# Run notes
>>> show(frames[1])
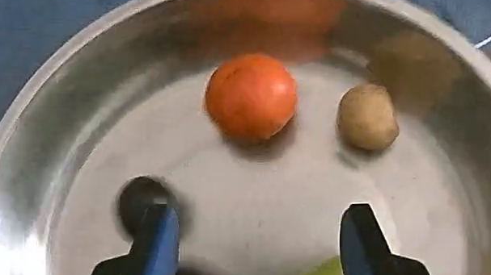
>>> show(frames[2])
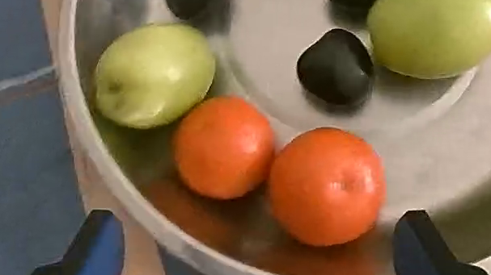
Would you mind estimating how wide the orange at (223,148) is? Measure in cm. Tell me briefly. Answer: Approximately 3.5 cm.
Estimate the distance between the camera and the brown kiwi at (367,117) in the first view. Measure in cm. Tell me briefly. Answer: It's roughly 19.0 cm from the lens.
